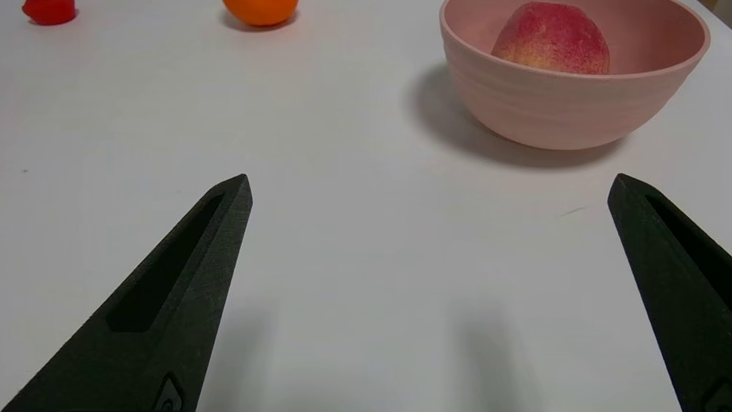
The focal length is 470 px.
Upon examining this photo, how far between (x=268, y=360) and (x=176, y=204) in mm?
123

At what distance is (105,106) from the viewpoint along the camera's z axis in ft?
1.202

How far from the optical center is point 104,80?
39.8 cm

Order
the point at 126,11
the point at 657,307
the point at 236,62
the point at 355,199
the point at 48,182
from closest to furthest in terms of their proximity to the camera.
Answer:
the point at 657,307 < the point at 355,199 < the point at 48,182 < the point at 236,62 < the point at 126,11

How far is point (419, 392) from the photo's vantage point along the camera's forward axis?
18.9 cm

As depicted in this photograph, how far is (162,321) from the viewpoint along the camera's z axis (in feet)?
0.254

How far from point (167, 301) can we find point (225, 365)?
0.442ft

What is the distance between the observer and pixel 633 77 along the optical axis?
0.215m

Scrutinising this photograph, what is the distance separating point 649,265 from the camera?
9.7 cm

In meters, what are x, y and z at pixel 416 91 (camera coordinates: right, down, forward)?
(0.039, -0.088, 0.361)

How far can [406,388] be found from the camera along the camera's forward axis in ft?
0.625

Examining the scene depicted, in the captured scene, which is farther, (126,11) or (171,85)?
(126,11)

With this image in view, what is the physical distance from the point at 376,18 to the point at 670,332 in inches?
17.05

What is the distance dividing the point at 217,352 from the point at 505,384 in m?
0.124

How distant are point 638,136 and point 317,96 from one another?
230 millimetres

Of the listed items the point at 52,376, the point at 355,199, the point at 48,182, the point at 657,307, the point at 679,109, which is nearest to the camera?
the point at 52,376

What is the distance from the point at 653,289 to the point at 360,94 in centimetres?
29.2

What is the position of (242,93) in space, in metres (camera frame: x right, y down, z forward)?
(-0.095, -0.087, 0.369)

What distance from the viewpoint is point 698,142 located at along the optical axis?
30.0cm

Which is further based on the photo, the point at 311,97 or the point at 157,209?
the point at 311,97

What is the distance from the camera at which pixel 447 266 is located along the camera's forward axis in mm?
236

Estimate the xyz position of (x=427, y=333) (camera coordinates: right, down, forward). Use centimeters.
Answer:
(2.8, 5.7, 20.8)

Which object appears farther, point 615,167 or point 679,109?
point 679,109
